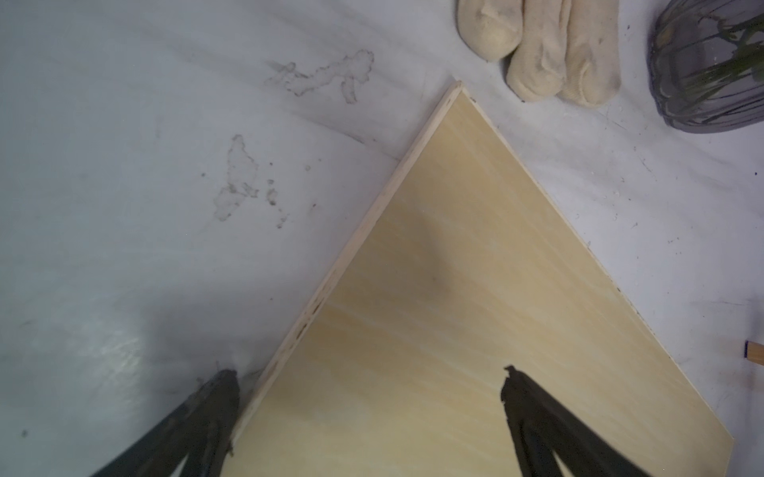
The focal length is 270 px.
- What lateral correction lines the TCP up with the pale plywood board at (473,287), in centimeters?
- Right 4.8 cm
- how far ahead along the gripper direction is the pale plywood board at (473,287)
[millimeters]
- Around 46 mm
